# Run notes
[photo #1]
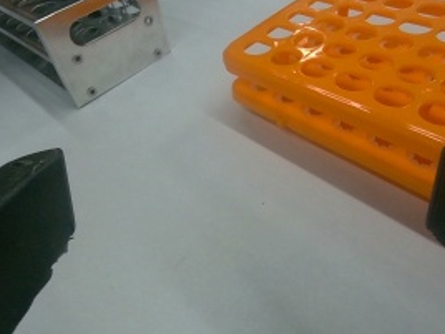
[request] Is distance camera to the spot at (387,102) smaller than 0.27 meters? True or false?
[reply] True
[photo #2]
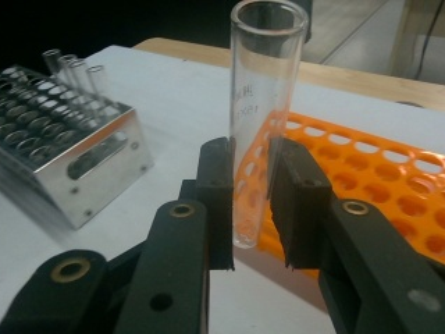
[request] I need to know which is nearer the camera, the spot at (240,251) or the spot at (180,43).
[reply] spot at (240,251)
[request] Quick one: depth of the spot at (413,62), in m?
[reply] 1.350
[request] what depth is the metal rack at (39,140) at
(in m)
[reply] 0.262
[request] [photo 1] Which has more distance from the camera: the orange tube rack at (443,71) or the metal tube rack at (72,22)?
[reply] metal tube rack
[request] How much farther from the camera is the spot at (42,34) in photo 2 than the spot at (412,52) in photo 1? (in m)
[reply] 0.496
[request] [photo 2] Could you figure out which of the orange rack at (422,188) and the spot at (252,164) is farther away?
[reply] orange rack at (422,188)
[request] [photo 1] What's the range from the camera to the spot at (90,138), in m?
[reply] 0.266
